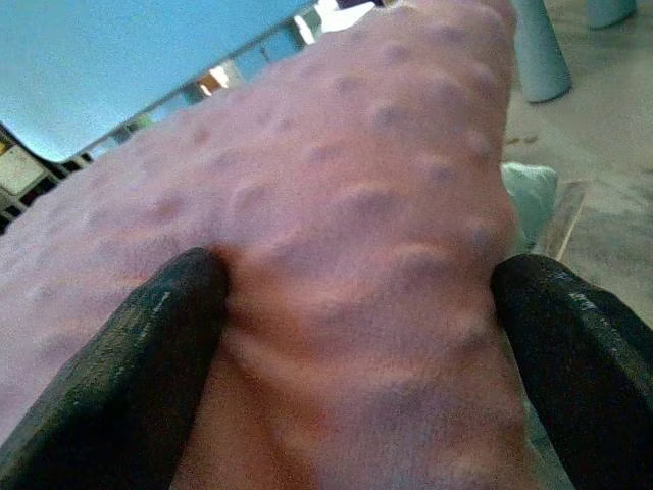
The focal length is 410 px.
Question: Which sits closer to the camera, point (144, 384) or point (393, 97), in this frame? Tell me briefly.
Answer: Point (144, 384) is in front.

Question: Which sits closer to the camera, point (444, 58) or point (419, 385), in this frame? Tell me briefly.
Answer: Point (419, 385) is in front.

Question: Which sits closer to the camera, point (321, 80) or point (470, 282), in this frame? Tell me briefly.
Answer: Point (470, 282) is in front.

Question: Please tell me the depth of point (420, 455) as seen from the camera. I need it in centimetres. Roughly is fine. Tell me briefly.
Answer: 7 cm or so.

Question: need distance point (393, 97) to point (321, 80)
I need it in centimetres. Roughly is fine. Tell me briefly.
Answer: Close to 3 cm.

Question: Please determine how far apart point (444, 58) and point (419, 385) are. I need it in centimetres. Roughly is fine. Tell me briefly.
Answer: They're about 10 cm apart.

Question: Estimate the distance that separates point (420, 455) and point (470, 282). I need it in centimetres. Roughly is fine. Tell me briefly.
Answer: My estimate is 4 cm.

